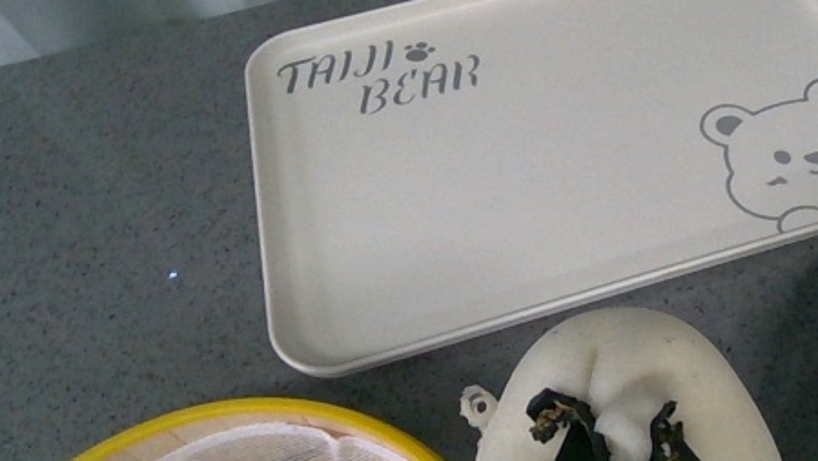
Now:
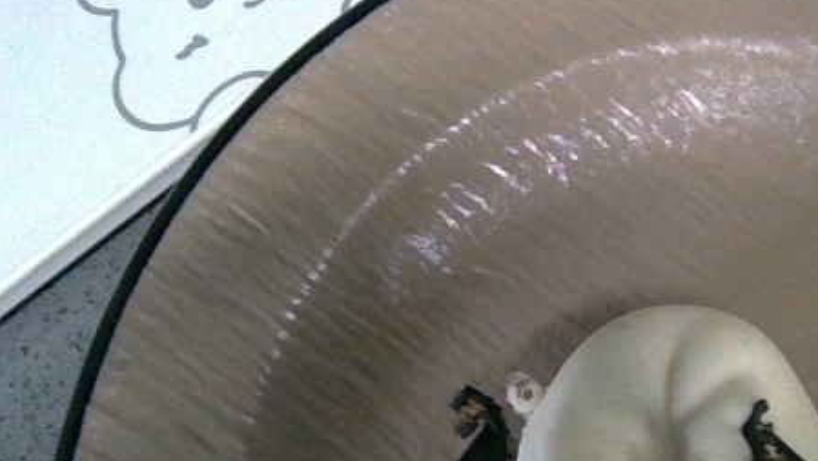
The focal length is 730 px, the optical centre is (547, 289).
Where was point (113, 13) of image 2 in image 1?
[725, 147]
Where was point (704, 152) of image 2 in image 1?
out of view
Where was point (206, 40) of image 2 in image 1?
[785, 181]
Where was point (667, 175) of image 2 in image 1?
out of view
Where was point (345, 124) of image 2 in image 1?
out of view
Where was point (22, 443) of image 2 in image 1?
hidden
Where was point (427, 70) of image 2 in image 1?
out of view
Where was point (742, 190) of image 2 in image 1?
out of view
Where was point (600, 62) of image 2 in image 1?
out of view
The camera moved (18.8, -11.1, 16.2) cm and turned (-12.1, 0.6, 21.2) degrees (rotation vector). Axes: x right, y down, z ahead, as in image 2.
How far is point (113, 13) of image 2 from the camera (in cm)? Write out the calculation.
Same point in image 1: (725, 147)
Lens distortion: small
Corrected for the turn = (725, 147) rotated by (12.1, -0.6, -21.2) degrees = (633, -78)
Parallax in x = 633 − 113 = 520 px
Pixels from centre = 633 − 547 = 86 px
Depth = (focal length × move right − pixels from centre × move ahead) / parallax = (730 × 18.8 − 86 × 16.2) / 520 = (13724 − 1393.2) / 520 = 12330.8 / 520 = 23.7 cm
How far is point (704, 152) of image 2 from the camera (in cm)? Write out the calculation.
Same point in image 1: out of view, so can't triangulate
Depth by eye ≈ 14.3 cm
